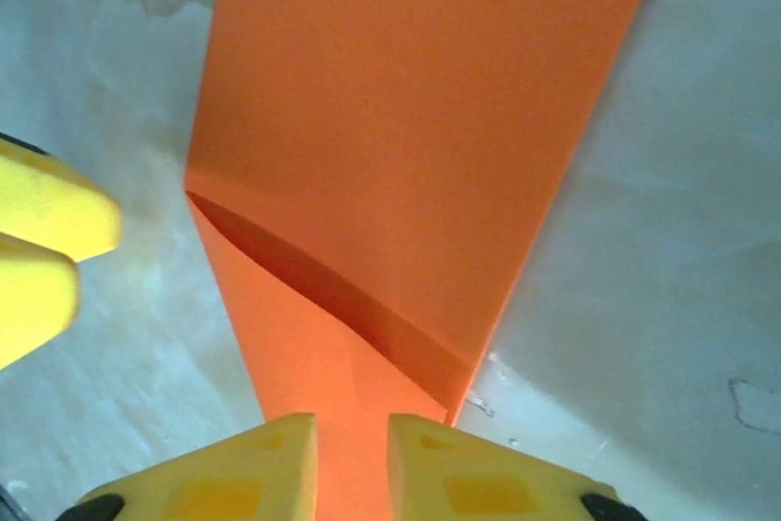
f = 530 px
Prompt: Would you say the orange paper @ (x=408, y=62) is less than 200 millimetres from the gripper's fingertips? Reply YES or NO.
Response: YES.

